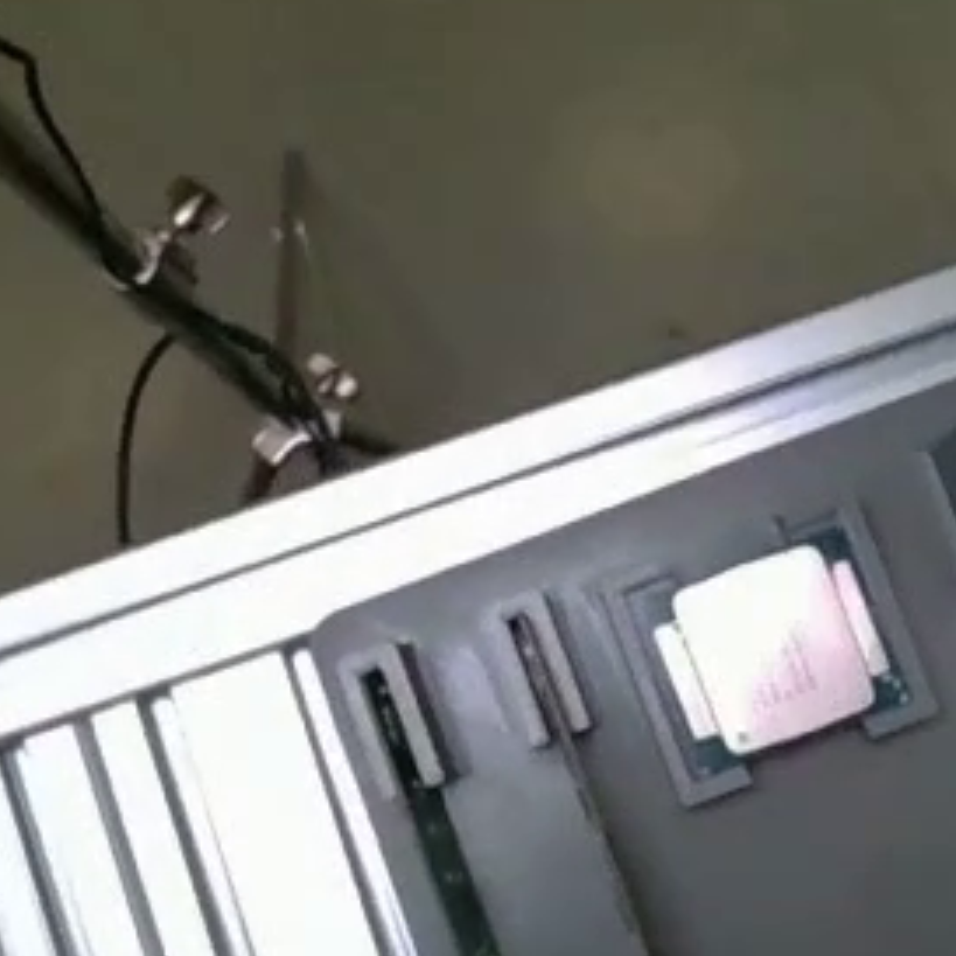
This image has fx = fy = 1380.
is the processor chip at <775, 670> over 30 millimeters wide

yep

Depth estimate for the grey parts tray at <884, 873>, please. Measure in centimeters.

approx. 33.2 centimeters

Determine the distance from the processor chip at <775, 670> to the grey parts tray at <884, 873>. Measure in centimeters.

approx. 5.7 centimeters

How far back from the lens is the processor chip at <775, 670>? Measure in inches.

approx. 12.7 inches

